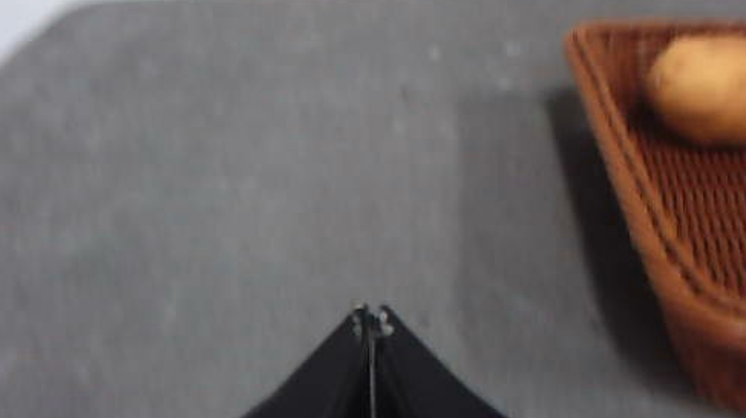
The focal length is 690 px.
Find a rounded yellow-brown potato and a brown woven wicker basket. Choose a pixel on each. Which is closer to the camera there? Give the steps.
Rounded yellow-brown potato: at (722, 89), depth ≈ 36.4 cm
Brown woven wicker basket: at (739, 233), depth ≈ 32.9 cm
Depths: 32.9 < 36.4
Closer: brown woven wicker basket
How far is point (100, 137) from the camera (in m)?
0.459
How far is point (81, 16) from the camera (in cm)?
69.1
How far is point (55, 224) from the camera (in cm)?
37.5
